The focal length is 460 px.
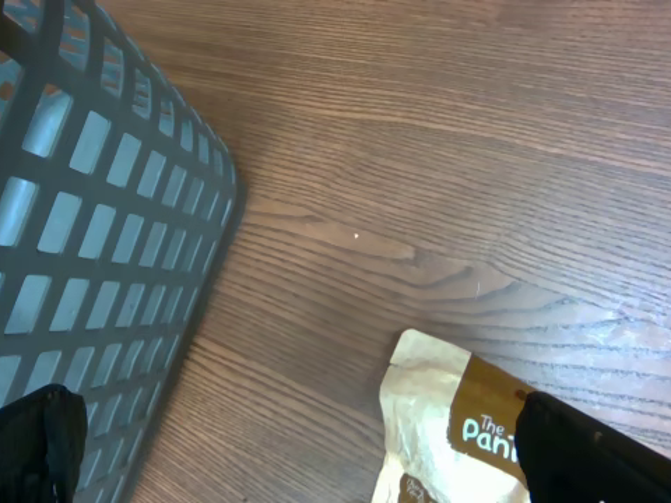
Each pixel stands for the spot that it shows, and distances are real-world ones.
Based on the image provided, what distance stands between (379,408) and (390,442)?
2.6 centimetres

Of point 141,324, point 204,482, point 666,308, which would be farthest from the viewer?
point 204,482

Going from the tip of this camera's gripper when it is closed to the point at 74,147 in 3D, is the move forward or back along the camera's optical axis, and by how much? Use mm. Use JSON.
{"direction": "forward", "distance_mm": 77}

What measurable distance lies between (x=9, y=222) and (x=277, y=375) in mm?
225

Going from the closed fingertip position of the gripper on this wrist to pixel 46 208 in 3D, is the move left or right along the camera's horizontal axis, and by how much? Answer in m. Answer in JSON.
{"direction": "left", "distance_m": 0.104}

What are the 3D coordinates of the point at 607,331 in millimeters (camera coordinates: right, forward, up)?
(166, 292, -49)

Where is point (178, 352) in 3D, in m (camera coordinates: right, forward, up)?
(-0.123, 0.345, -0.079)

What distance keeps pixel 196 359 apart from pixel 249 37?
0.280 meters

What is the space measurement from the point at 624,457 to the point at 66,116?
0.191m

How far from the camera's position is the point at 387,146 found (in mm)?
345

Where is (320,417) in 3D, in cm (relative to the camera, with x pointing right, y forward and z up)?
(-1.1, 32.7, -12.0)

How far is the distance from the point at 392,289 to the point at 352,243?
44mm

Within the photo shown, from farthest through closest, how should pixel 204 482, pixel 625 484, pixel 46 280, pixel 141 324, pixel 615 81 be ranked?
pixel 204 482
pixel 615 81
pixel 141 324
pixel 46 280
pixel 625 484

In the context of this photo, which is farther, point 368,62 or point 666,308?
point 368,62

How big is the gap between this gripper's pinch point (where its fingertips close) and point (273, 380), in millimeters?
257

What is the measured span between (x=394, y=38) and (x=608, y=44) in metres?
0.144

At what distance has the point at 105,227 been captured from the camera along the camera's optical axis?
0.204 metres

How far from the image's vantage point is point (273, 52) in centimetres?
38.4

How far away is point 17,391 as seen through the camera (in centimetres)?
18.5

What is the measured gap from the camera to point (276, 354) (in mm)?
343

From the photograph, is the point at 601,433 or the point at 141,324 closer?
the point at 601,433

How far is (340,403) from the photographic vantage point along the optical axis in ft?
1.068

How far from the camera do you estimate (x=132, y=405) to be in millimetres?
287

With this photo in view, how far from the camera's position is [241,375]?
348 millimetres

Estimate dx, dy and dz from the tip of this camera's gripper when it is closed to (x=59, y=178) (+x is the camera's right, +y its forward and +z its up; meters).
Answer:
(-0.099, 0.074, 0.063)

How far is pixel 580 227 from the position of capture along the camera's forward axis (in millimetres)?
304

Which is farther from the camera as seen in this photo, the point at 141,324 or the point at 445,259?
the point at 445,259
